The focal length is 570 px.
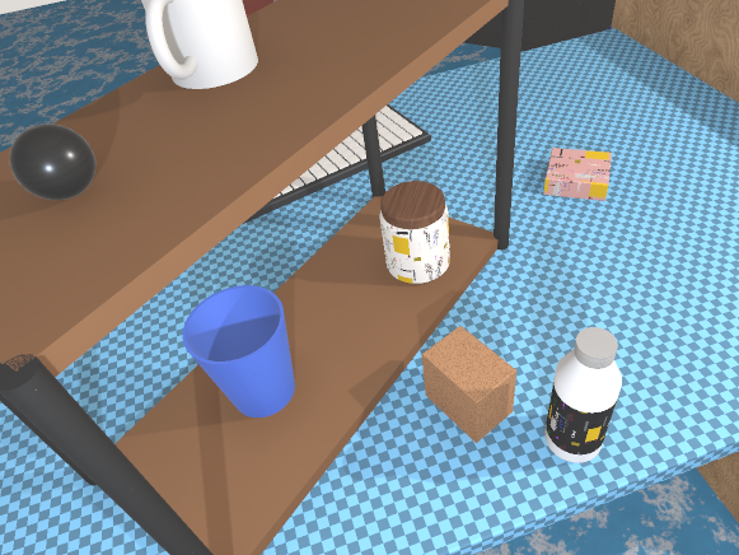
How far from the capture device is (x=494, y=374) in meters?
0.504

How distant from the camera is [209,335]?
550mm

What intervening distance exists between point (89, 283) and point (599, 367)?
347mm

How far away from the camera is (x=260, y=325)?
573 millimetres

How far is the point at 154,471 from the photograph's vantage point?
54.3cm

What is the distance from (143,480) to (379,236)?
0.461 m

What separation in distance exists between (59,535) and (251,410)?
0.200 meters

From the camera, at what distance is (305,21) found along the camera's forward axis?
49.2 cm

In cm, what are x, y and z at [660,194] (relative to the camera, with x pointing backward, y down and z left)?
(-75.0, -11.0, -38.7)

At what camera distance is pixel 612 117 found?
2.917ft

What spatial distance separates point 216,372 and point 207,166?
21.3cm

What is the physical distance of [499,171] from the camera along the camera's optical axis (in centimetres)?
63.4

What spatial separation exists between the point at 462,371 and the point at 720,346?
28.3 cm

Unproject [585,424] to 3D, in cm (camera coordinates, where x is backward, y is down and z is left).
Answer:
(-46.5, 12.1, -17.7)

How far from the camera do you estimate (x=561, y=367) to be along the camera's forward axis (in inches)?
18.06

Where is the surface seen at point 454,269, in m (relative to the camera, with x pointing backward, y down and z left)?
(-0.678, -0.010, -0.101)

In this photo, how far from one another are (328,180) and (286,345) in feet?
1.230

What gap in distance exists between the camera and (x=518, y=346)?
608 millimetres
